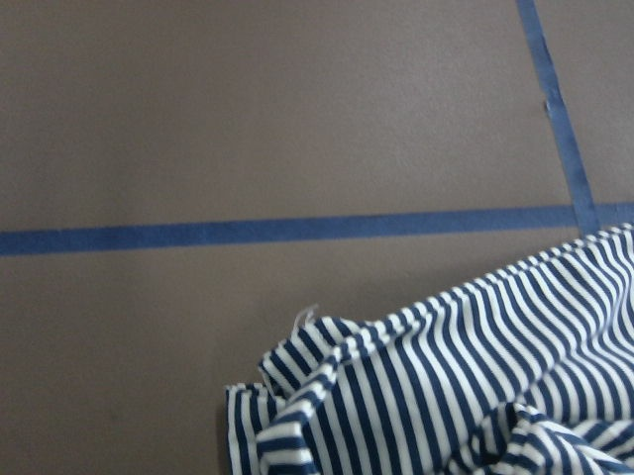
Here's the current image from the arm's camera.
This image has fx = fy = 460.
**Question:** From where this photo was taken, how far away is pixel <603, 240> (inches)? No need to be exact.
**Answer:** 8 in

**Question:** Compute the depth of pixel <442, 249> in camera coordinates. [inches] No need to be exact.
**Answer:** 8 in

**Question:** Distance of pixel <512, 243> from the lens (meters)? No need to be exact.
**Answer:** 0.20 m

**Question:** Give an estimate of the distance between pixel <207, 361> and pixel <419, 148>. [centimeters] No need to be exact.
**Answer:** 13 cm

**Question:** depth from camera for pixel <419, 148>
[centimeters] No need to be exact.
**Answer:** 21 cm

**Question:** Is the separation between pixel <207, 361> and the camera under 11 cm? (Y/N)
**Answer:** N

